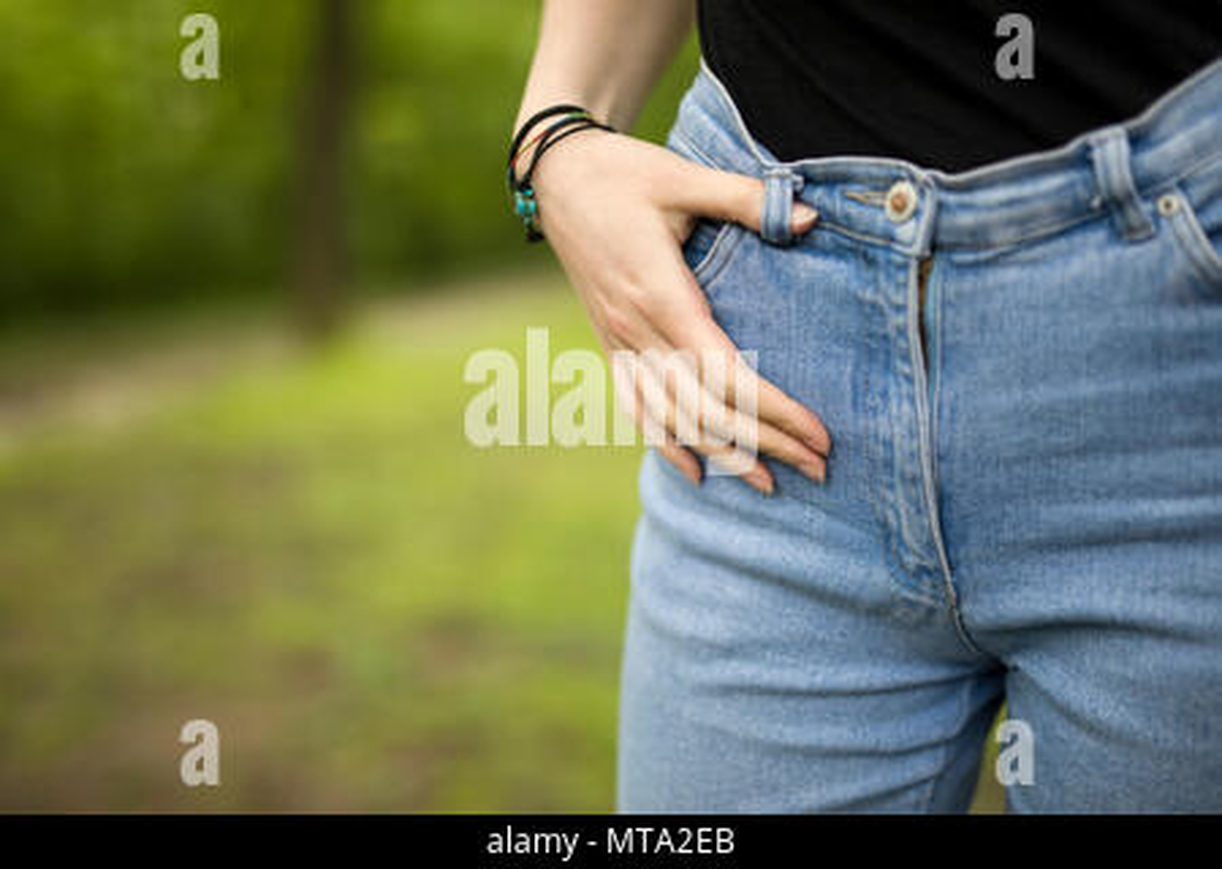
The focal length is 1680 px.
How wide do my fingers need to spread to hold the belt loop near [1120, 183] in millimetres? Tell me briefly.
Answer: I'd put it at 13 millimeters.
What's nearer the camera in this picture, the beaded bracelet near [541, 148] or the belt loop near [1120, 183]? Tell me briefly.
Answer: I'd say the belt loop.
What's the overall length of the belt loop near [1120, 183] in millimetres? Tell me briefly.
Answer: I make the belt loop near [1120, 183] about 47 millimeters.
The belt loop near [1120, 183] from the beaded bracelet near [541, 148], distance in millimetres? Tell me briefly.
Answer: Just about 297 millimeters.
